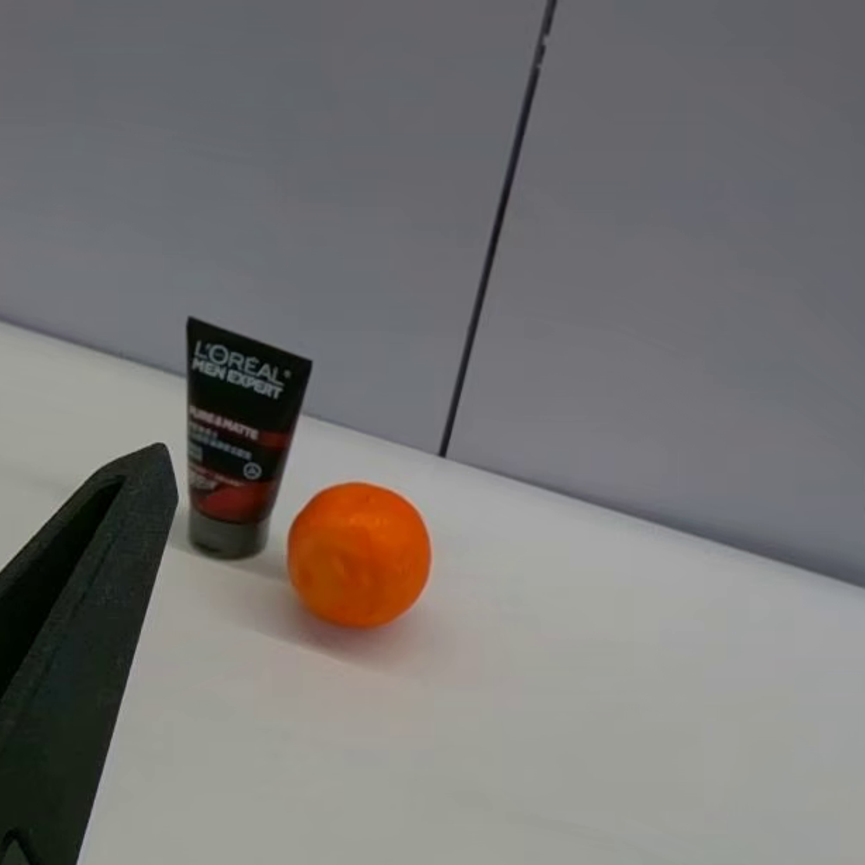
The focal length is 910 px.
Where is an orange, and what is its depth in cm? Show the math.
Location: (361, 551)
Endpoints: (359, 482), (359, 626)
Apparent size = 626 - 482 = 144 px
True size ≈ 7.2 cm
Distance = focal length × true size / apparent size = 910 × 7.2 / 144 = 45.5 cm
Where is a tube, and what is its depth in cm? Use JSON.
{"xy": [248, 378], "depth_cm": 45.6}
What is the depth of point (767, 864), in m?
0.40
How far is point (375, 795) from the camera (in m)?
0.40
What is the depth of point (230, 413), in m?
0.47
